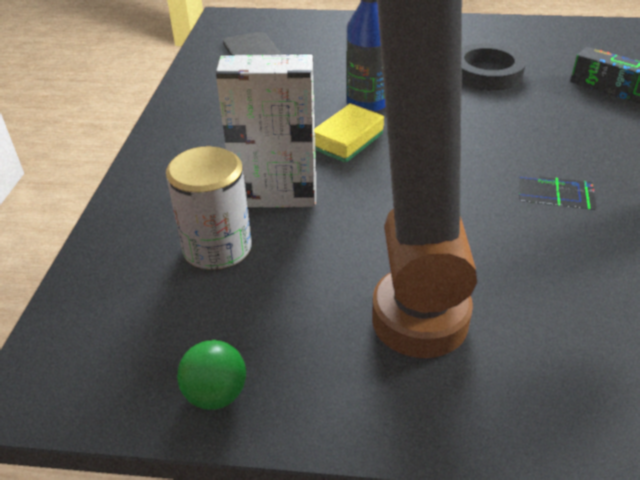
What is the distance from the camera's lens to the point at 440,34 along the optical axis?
1.324 ft

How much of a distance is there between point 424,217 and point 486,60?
613mm

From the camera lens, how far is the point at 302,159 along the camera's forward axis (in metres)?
0.71

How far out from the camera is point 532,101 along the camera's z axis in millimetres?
930

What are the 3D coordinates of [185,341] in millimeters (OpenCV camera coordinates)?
(-127, 95, 608)

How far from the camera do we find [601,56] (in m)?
0.94

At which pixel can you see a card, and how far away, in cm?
(557, 191), 76.9 cm

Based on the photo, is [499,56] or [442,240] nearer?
[442,240]

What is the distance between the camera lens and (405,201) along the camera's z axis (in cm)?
49.8

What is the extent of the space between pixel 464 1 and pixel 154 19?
1.43m

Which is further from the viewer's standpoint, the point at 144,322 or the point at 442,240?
the point at 144,322

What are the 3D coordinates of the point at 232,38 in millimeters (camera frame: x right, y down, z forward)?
(-147, -339, 1086)

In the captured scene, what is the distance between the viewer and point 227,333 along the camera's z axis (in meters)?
0.61

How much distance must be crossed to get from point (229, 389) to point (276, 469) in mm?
73

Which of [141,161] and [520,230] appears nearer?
[520,230]

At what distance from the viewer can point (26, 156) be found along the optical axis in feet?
6.90

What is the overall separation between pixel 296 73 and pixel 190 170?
0.14 m

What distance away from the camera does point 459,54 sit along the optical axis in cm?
42.5
